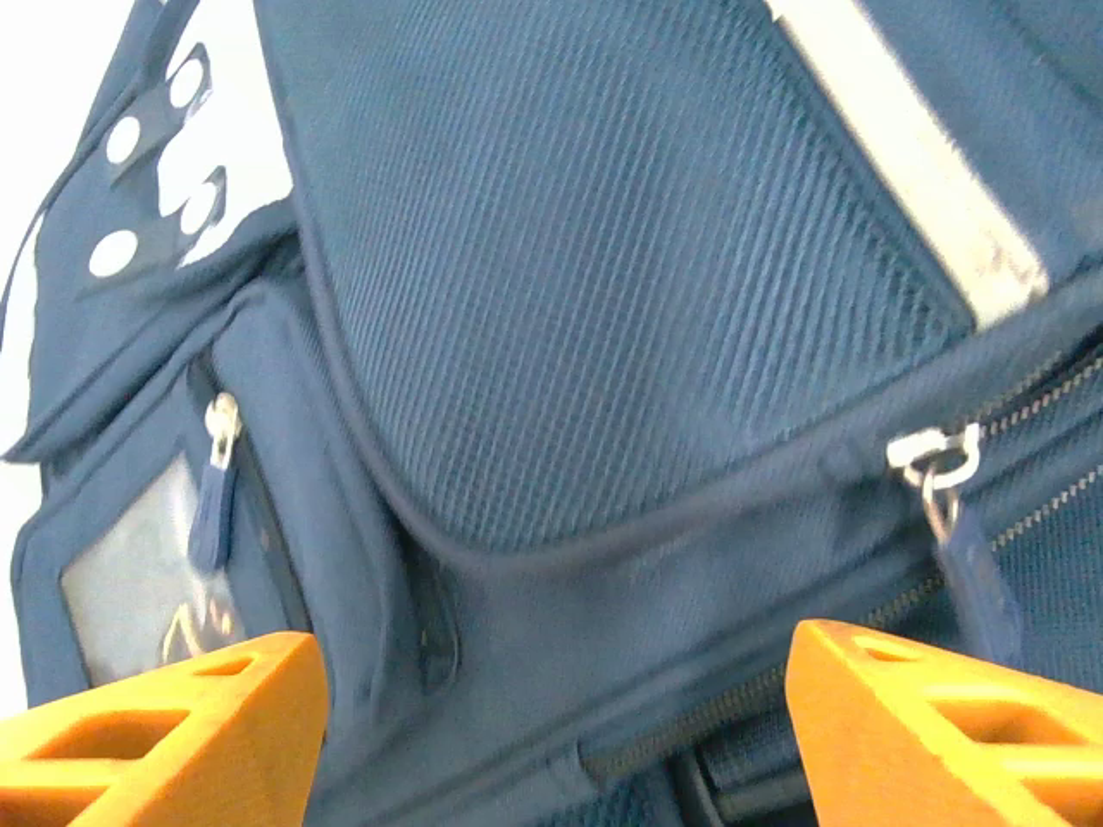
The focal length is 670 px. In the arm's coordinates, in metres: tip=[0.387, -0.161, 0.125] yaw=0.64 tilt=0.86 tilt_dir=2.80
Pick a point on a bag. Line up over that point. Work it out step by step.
Bag: at (535, 352)
Spot straight below the gripper: (656, 633)
Error right in the picture: about -0.010 m
Error up in the picture: about 0.049 m
Picture right, in the arm's axes = (cos(yaw), sin(yaw)) = (cos(0.64), sin(0.64)) = (0.802, 0.597)
Picture up, in the arm's axes = (-sin(yaw), cos(yaw)) = (-0.597, 0.802)
Move = error right * picture right + error up * picture up = -0.010 * (0.802, 0.597) + 0.049 * (-0.597, 0.802) = (-0.037, 0.033) m
Goal = tip + move = (0.387, -0.161) + (-0.037, 0.033) = (0.350, -0.128) m
Length of the move = sqrt((-0.037)^2 + 0.033^2) = 0.050 m
Lined up before the move (within 0.02 m)? 0.050 >= 0.02, so no
